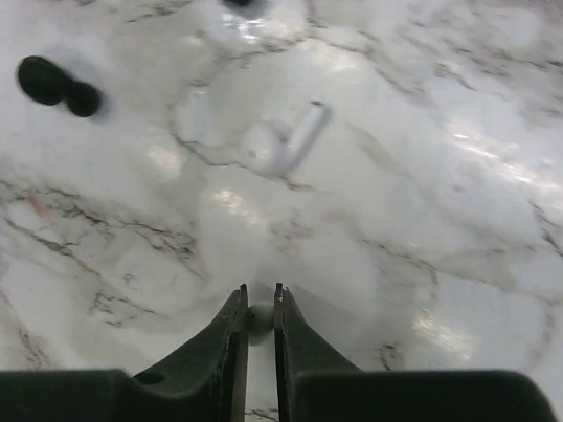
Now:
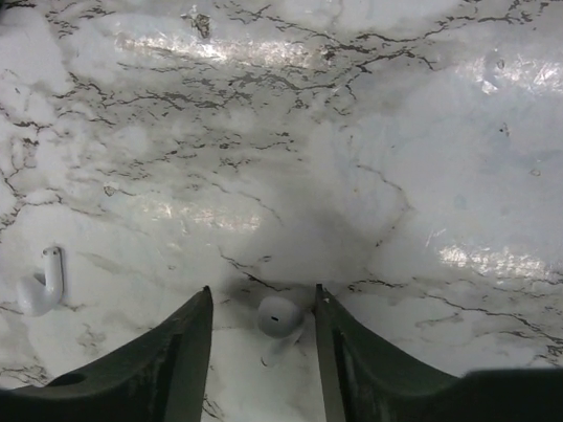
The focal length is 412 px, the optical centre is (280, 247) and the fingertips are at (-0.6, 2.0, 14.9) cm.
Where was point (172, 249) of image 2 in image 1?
[474, 169]
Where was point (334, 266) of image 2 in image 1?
out of view
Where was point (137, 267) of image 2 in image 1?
[415, 171]
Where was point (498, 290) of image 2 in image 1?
out of view
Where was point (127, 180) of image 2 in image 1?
[475, 69]
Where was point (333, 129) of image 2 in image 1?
out of view
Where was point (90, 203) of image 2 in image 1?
[406, 74]
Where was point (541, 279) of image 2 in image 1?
out of view
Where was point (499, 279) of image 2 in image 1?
out of view
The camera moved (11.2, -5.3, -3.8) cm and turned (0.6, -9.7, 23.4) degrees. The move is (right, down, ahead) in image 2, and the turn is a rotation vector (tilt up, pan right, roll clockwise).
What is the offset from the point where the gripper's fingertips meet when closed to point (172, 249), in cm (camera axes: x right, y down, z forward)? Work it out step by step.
Match in image 1: (474, 169)
Lens distortion: small
Without the rotation = (474, 169) rotated by (-0.6, 9.7, -23.4) degrees = (512, 75)
Disparity in x = 512 - 172 = 340 px
Pixels from centre = 512 - 280 = 232 px
Depth = (focal length × move right - pixels from centre × move ahead) / disparity = (412 × 11.2 - 232 × (-3.8)) / 340 = (4614.4 - (-881.6)) / 340 = 5496 / 340 = 16.2 cm
Right of the camera = (x - centre x) × depth / focal length = (172 - 280) × 16.2 / 412 = -4.2 cm
Down from the camera = (y - centre y) × depth / focal length = (249 - 247) × 16.2 / 412 = 0.1 cm
From the fingertips = (right, down, depth) - fingertips = (-4.2, 0.1, 16.2) - (-0.6, 2.0, 14.9) = (-3.6, -1.9, 1.3) cm
Is that point where the fingertips would close? no
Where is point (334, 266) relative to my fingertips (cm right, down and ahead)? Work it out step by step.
Match in image 1: out of view, so can't triangulate
Estimated depth ≈ 14.7 cm
Right of the camera = (x - centre x) × depth / focal length = (334 - 280) × 14.7 / 412 = 1.9 cm
Down from the camera = (y - centre y) × depth / focal length = (266 - 247) × 14.7 / 412 = 0.7 cm
From the fingertips = (right, down, depth) - fingertips = (1.9, 0.7, 14.7) - (-0.6, 2.0, 14.9) = (2.5, -1.3, -0.2) cm
Is that point where the fingertips would close? maybe
